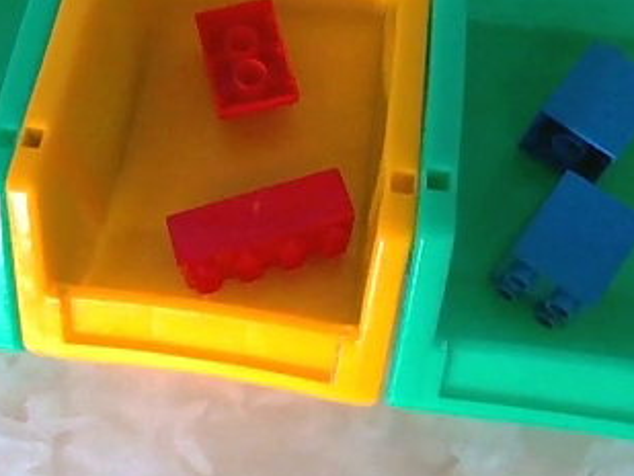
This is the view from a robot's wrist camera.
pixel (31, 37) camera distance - 25.3 cm.
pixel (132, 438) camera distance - 28.9 cm.
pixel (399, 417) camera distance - 29.4 cm.
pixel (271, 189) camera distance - 28.4 cm.
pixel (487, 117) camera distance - 32.9 cm.
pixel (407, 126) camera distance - 24.4 cm.
